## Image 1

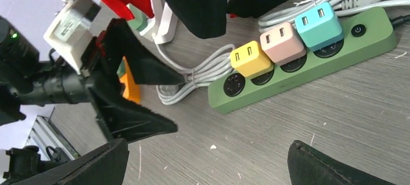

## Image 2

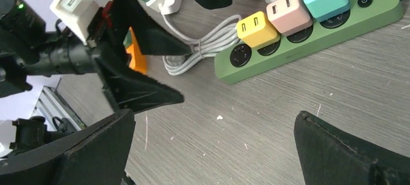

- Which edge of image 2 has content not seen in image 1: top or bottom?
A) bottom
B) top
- A
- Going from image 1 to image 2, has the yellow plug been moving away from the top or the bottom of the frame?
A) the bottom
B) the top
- A
